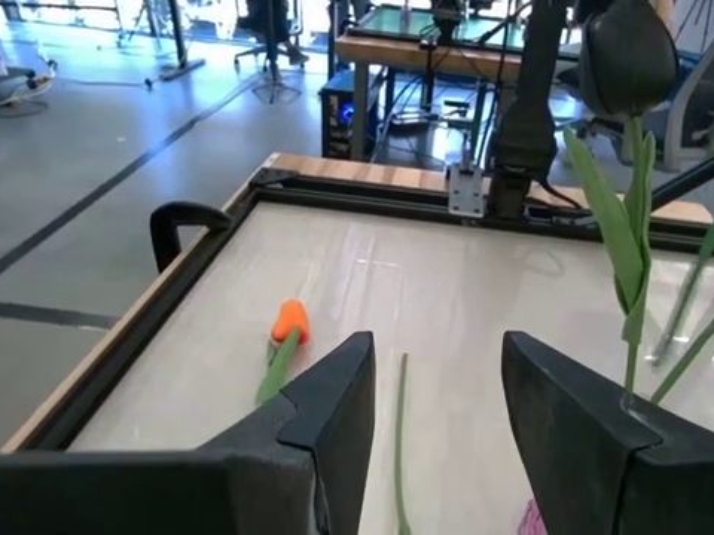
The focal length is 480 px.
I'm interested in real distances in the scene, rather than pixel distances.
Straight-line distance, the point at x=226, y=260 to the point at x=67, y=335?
Around 124 cm
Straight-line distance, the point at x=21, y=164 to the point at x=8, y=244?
Around 81 cm
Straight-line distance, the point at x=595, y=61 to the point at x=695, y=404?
Around 39 cm
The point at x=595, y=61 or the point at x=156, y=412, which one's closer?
The point at x=595, y=61
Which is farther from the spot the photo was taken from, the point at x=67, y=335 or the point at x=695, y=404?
The point at x=67, y=335
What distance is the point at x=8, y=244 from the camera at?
Around 196 cm
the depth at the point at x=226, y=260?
Around 59 cm
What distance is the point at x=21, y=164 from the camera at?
Around 256 cm
